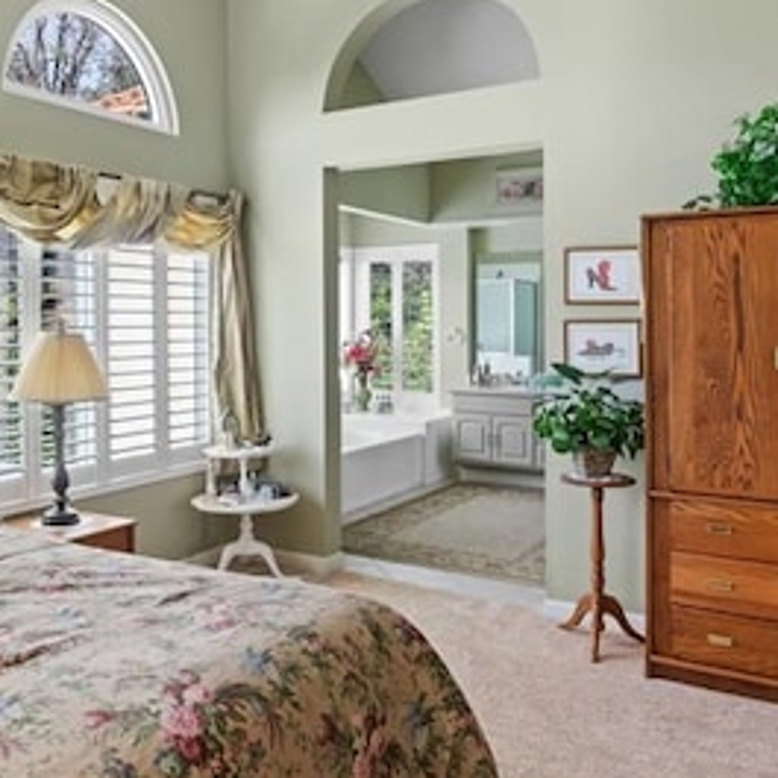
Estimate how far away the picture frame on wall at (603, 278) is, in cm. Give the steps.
Endpoints: (563, 275), (641, 275)
Actual size ≈ 35.1 cm
Size in the image = 641 - 563 = 78 px
Focal length ≈ 890 px
Depth = focal length * actual size / size in the image = 890 * 35.1 / 78 = 400.5 cm
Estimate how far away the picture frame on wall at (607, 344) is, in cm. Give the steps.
Endpoints: (563, 347), (641, 347)
Actual size ≈ 35.5 cm
Size in the image = 641 - 563 = 78 px
Depth = focal length * actual size / size in the image = 890 * 35.5 / 78 = 405.1 cm
